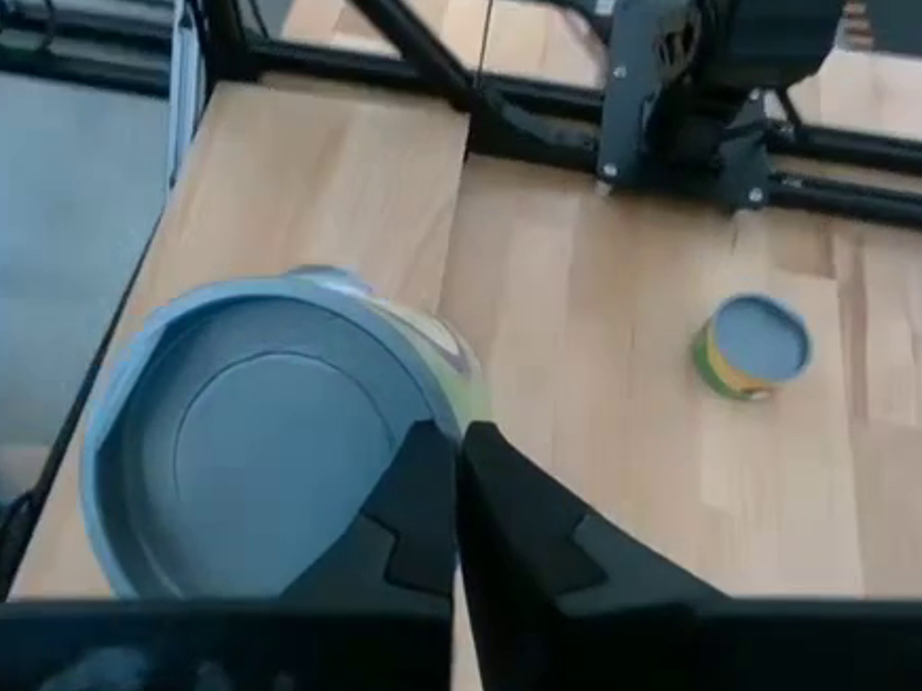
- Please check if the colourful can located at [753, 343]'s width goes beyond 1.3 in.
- yes
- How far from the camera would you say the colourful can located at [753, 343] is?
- About 17.2 in from the camera.
